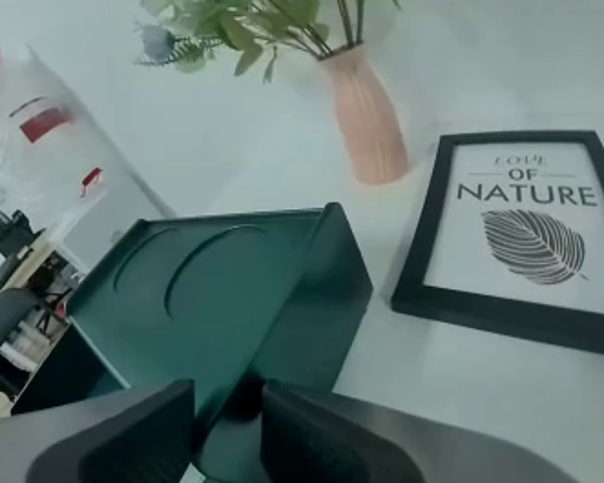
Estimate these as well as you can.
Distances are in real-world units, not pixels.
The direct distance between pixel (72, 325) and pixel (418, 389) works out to 29.9cm.
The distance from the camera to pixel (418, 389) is 14.1cm.
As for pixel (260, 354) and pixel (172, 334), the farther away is pixel (172, 334).
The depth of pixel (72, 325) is 20.7cm.
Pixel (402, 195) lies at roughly 25.7cm from the camera.
